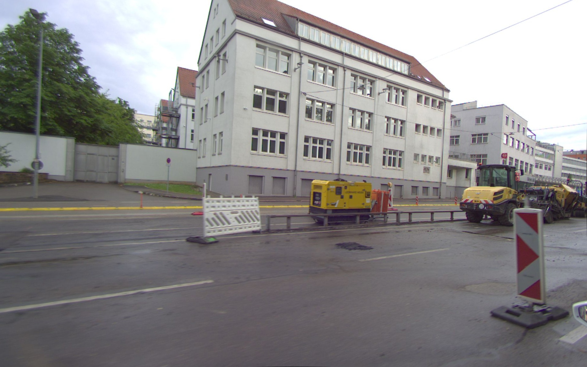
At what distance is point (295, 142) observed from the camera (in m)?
29.8

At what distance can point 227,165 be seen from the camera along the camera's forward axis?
26.8 m

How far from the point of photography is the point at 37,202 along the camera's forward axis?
1546 cm

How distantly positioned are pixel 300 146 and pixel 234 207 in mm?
22221

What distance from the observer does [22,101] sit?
3285 cm

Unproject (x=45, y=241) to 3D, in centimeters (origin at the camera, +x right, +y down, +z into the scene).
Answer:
(-572, 123, 688)

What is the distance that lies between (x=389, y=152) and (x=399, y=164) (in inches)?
90.7

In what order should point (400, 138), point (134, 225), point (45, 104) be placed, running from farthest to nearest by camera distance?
point (400, 138) > point (45, 104) > point (134, 225)

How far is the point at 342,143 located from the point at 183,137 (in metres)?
32.8

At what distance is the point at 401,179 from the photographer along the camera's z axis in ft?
126

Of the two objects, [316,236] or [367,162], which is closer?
[316,236]

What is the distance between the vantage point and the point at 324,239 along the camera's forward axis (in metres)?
10.9

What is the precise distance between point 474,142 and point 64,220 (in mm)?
65466

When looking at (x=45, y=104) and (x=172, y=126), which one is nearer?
(x=45, y=104)

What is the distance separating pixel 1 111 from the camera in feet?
98.2

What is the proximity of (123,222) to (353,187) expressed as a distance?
793 centimetres

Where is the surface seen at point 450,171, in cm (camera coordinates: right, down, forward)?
(2442, -216, 4754)

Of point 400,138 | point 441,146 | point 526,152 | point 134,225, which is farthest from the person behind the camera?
point 526,152

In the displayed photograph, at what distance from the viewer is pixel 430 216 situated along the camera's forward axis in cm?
1348

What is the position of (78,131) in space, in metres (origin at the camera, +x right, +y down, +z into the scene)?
(-24.46, -5.91, 33.82)

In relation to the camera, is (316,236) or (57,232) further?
(316,236)

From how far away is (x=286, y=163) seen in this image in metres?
29.5

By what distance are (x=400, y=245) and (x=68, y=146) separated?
116 ft
